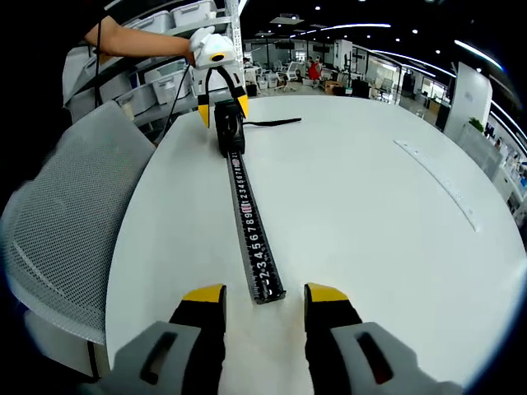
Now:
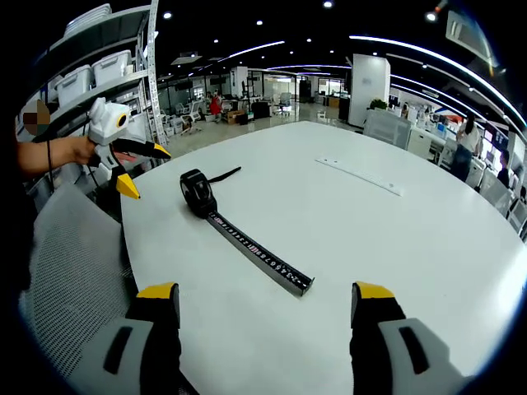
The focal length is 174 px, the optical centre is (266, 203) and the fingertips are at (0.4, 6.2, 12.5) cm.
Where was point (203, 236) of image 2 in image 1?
[212, 175]
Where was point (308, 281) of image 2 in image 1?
[278, 291]
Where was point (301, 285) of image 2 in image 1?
[264, 289]
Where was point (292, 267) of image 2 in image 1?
[272, 256]
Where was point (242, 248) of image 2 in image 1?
[235, 201]
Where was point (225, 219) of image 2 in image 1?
[243, 163]
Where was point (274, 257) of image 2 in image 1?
[261, 230]
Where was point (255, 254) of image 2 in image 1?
[242, 216]
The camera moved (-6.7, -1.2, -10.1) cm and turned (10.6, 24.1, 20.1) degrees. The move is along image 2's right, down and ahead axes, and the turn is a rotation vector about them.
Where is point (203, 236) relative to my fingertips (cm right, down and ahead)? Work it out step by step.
Same point in image 1: (212, 175)
Lens distortion: small
With the camera's turn undone = (212, 175) rotated by (-10.6, -24.1, -20.1) degrees = (112, 245)
Shift in x = 112 - 203 = -91 px
Pixels from centre = 112 - 266 = -154 px
Depth = (focal length * move right - pixels from centre * move ahead) / shift = (174 * (-6.7) - (-154) * (-10.1)) / (-91) = (-1165.8 - 1555.4) / (-91) = -2721.2 / (-91) = 29.9 cm
Right of the camera: about -11.5 cm
Down from the camera: about 6.0 cm
Offset = (right, down, depth) - fingertips = (-11.5, 6.0, 29.9) - (0.4, 6.2, 12.5) = (-11.9, -0.2, 17.4) cm
Is that point where the fingertips would close? no
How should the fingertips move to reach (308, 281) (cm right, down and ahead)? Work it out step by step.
Same point in image 1: (278, 291)
Lens distortion: small
With the camera's turn undone = (278, 291) rotated by (-10.6, -24.1, -20.1) degrees = (242, 341)
Shift in x = 242 - 308 = -66 px
Pixels from centre = 242 - 266 = -24 px
Depth = (focal length * move right - pixels from centre * move ahead) / shift = (174 * (-6.7) - (-24) * (-10.1)) / (-66) = (-1165.8 - 242.4) / (-66) = -1408.2 / (-66) = 21.3 cm
Right of the camera: about 5.6 cm
Down from the camera: about 10.5 cm
Offset = (right, down, depth) - fingertips = (5.6, 10.5, 21.3) - (0.4, 6.2, 12.5) = (5.2, 4.3, 8.8) cm
Is that point where the fingertips would close? no
